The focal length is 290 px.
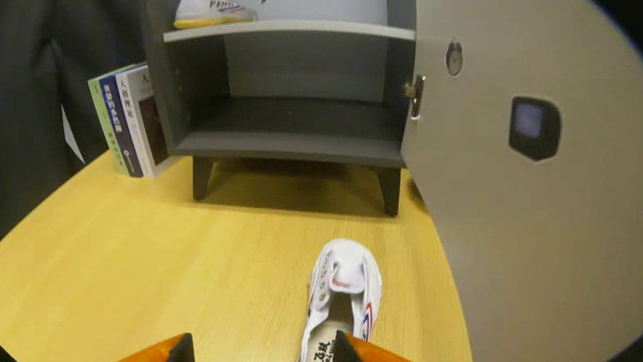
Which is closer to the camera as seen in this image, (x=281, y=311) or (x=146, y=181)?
(x=281, y=311)

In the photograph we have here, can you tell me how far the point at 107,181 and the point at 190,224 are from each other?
304mm

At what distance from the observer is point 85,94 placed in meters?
0.660

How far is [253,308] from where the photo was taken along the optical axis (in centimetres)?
30.4

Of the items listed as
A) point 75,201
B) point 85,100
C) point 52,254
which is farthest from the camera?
point 85,100

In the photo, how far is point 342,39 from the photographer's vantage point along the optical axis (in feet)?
1.837

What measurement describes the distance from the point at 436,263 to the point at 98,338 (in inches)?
18.58

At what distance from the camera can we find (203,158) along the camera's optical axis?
45.1 centimetres

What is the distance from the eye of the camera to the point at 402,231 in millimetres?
434

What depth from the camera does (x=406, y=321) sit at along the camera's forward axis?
0.295 metres

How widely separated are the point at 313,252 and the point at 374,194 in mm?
184

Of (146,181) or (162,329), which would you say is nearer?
(162,329)

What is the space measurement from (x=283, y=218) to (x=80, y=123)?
2.698 feet

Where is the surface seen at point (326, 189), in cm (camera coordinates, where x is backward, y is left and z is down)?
(-52.5, -0.9, 1.8)

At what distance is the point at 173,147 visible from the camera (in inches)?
15.32

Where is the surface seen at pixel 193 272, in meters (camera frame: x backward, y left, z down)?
(-0.344, 0.170, 0.138)

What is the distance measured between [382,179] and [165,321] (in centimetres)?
39.3

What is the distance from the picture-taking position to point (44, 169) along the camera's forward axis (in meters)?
0.606

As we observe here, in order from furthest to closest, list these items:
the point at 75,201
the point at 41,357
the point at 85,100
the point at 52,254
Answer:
the point at 85,100
the point at 75,201
the point at 52,254
the point at 41,357

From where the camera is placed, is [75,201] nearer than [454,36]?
No

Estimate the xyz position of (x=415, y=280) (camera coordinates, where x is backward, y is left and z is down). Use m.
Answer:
(-0.350, -0.129, 0.143)

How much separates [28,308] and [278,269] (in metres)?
0.417

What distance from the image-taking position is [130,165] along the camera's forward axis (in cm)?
52.2
